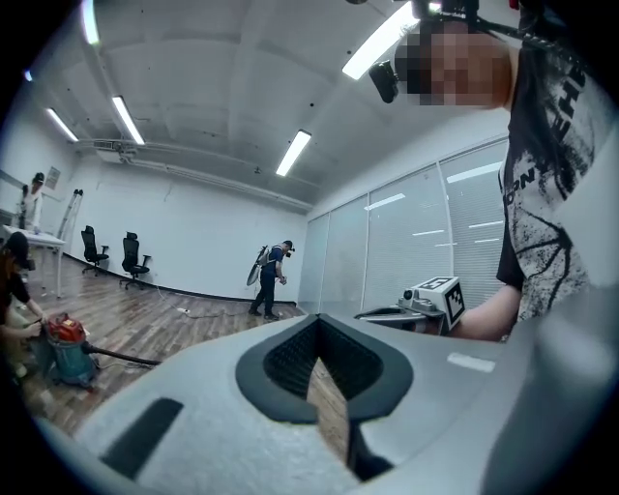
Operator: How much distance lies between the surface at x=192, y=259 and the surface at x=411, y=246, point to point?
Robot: 4.04 m
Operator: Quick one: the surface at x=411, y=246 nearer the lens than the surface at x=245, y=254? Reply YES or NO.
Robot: YES
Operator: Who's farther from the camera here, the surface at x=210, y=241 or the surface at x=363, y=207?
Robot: the surface at x=210, y=241
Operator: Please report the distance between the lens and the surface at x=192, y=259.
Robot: 2.73 m
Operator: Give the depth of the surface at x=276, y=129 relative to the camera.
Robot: 2.42 m
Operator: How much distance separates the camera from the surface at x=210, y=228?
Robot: 2.97 m
